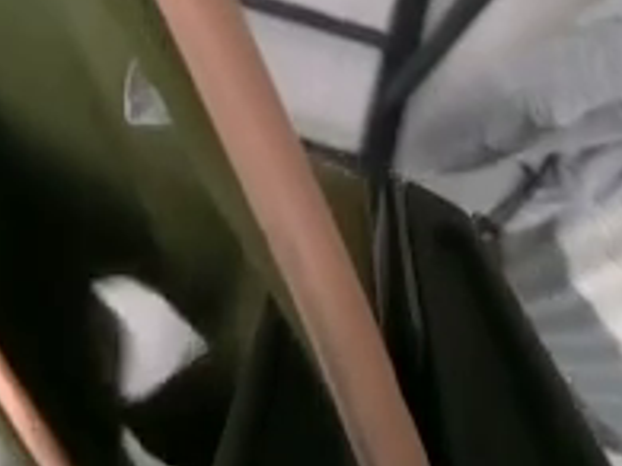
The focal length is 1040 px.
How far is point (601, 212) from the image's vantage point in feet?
2.348

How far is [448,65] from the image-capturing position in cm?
114.8

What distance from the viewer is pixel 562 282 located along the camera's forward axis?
2.689ft

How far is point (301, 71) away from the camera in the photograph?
1113mm

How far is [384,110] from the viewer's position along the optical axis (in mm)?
1096

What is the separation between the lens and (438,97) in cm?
113.3

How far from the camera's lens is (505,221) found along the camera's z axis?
29.97 inches

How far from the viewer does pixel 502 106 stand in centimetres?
73.0

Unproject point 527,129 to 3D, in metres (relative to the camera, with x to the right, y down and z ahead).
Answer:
(0.147, -0.071, 0.710)

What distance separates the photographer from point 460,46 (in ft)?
3.784
